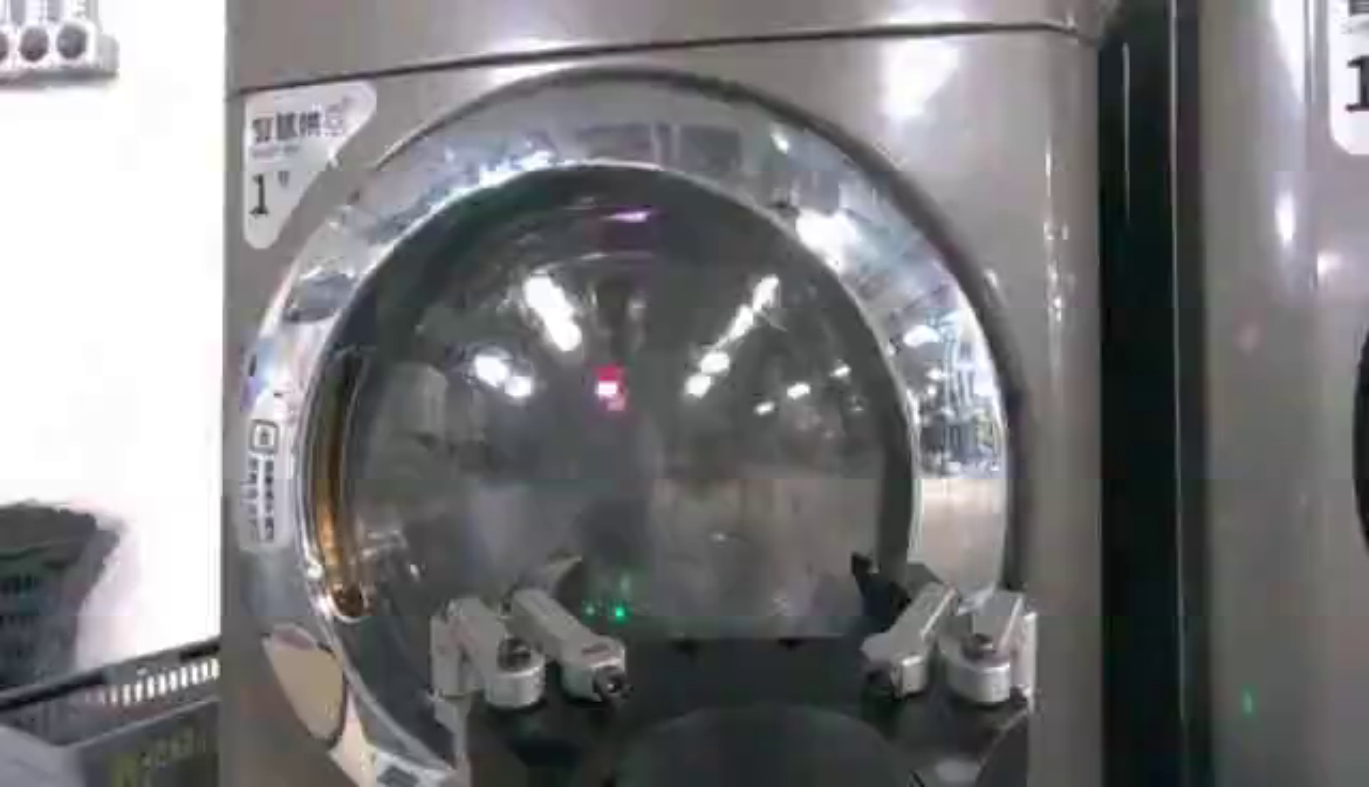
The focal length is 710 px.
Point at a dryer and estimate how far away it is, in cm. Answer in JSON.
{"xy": [664, 341], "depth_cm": 55.6}
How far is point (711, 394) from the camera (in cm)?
54.7
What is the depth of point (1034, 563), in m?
0.499
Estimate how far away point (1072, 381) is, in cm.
50.2
